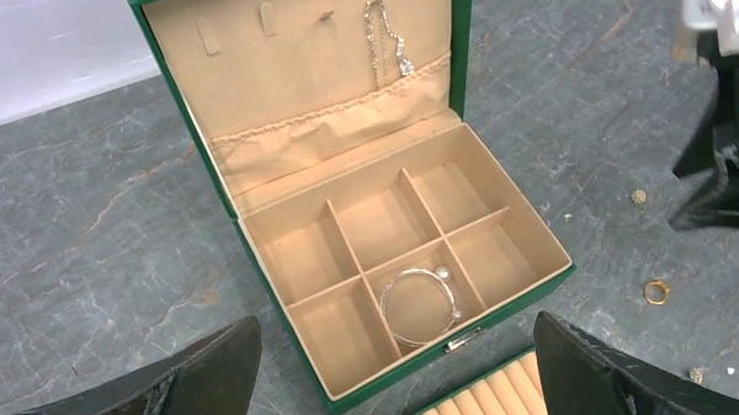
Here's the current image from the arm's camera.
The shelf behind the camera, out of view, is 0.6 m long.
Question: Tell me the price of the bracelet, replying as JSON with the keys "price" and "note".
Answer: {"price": null, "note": "The price can't be told from the photo."}

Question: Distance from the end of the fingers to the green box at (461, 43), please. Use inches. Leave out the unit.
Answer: 12.9

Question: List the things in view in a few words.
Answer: Jewelry box, bracelet, chain, ring, small ornaments, padded ring tray, black stand-like object, gripper fingers

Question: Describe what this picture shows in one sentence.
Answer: An open green jewelry box with a beige six-compartment interior sits on a grey marbled surface, holding a silver bracelet and a hanging chain, with a ring and other small pieces lying nearby and dark gripper fingers at the bottom edge.

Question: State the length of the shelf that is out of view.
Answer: 0.6 m

